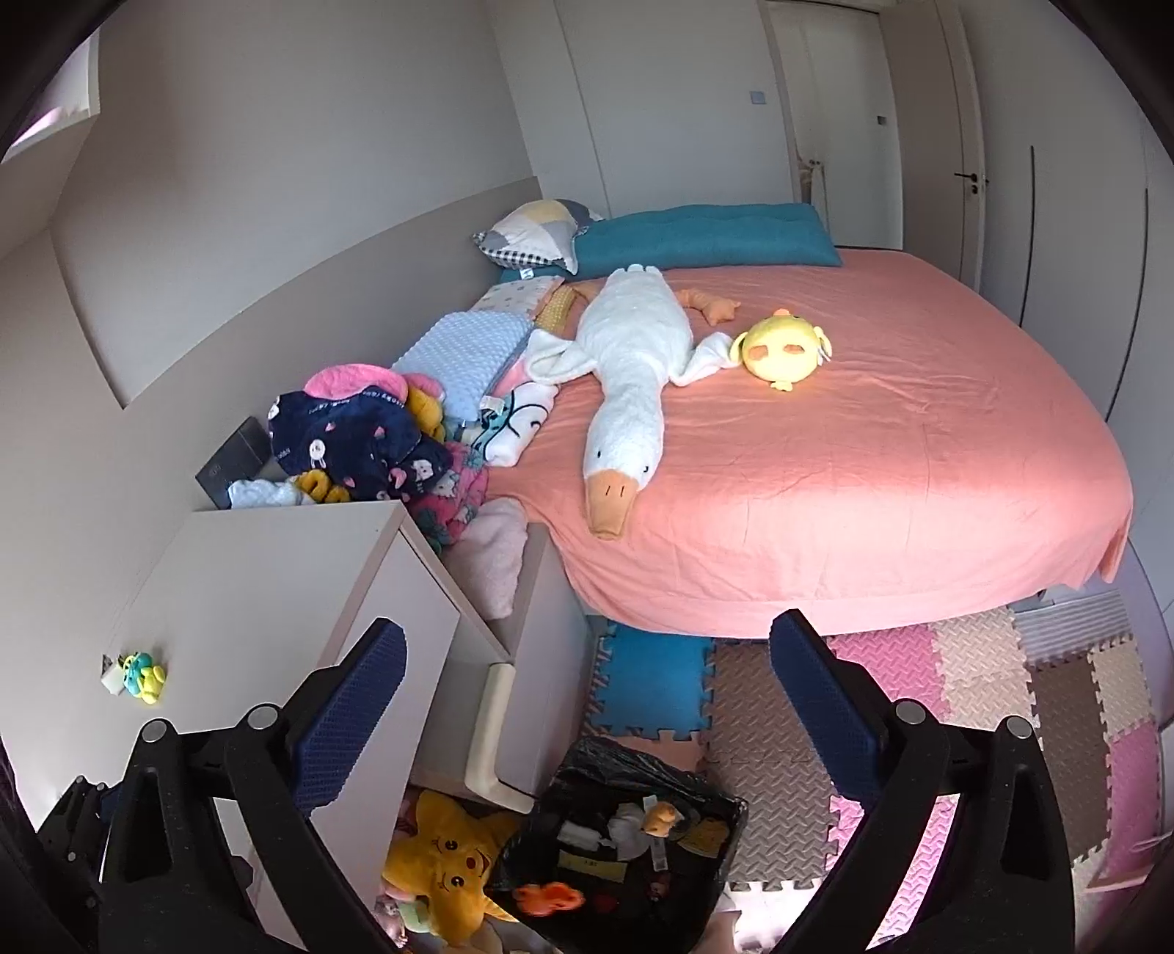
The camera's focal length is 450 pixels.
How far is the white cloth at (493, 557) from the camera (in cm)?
74.0
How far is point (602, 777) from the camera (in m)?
0.68
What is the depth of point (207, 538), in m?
0.46
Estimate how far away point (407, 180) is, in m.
1.10
